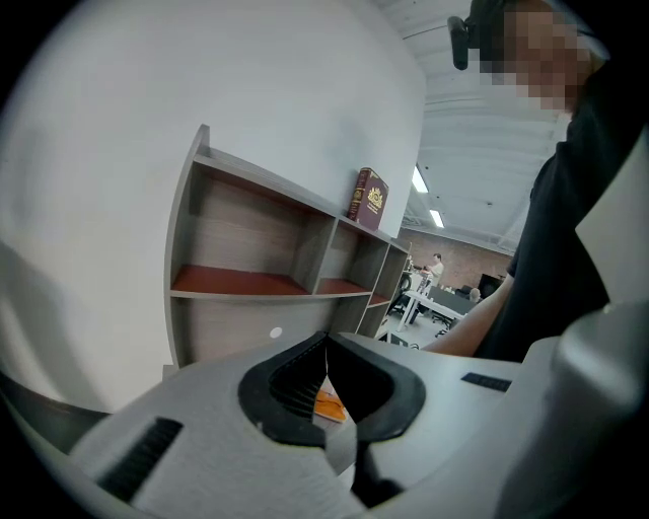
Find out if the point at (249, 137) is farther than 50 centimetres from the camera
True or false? False.
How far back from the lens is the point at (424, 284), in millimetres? 2500 millimetres.
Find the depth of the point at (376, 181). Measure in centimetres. 53.2 centimetres.
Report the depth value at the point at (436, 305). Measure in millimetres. 2014 millimetres.
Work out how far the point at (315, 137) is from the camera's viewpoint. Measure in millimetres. 391 millimetres.
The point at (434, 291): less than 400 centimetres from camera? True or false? True.
